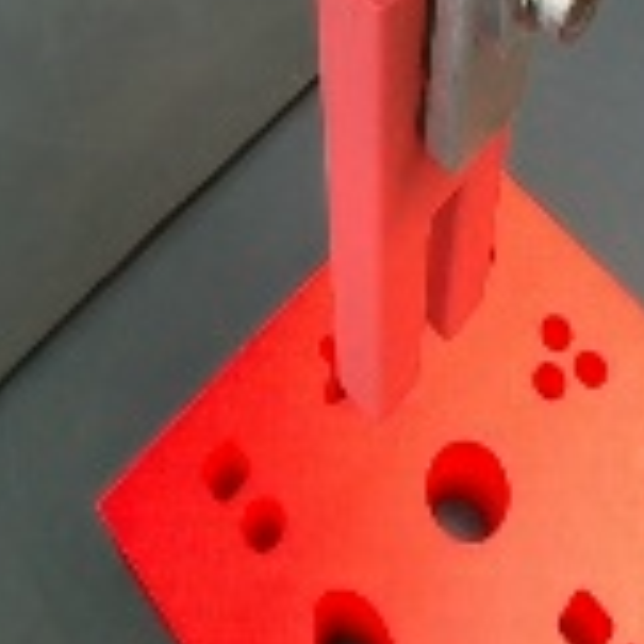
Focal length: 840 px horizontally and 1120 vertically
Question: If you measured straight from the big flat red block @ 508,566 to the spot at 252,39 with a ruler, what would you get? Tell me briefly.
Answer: roughly 0.257 meters

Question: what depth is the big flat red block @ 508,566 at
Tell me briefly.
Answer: Estimated at 0.346 meters.

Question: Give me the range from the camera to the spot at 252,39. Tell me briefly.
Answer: Roughly 0.466 meters from the viewpoint.

